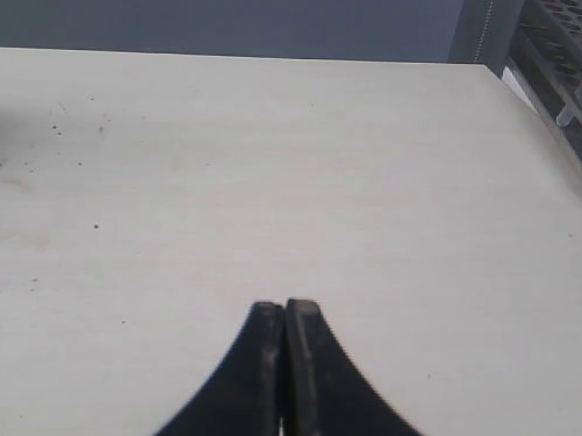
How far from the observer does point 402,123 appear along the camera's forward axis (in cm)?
57.7

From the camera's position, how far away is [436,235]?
17.25 inches

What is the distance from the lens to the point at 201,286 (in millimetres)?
373

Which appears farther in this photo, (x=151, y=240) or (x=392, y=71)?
(x=392, y=71)

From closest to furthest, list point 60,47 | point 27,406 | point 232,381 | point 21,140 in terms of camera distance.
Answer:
point 232,381, point 27,406, point 21,140, point 60,47

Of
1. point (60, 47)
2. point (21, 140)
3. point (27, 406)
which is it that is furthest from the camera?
point (60, 47)

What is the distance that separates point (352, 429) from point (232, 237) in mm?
345

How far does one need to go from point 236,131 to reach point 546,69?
331 millimetres

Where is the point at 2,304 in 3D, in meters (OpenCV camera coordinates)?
(-0.172, 0.051, 0.346)

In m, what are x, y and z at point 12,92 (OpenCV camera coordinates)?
(-0.270, -0.122, 0.551)

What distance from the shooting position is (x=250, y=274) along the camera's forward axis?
1.263 ft

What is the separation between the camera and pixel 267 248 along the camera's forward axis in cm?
40.9

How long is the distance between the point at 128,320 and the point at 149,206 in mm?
112

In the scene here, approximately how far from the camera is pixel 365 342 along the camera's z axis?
35.0 cm

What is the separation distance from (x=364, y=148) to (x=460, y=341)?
0.742 feet

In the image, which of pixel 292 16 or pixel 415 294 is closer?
pixel 415 294

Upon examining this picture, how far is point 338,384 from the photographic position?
0.085 metres

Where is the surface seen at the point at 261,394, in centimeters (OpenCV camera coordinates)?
(-0.4, 2.5, 8.2)

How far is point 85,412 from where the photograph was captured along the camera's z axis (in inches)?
11.71

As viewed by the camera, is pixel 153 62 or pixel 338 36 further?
pixel 338 36

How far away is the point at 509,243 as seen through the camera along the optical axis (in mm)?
439

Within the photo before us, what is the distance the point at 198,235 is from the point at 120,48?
0.603 meters

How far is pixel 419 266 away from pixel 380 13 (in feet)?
2.045
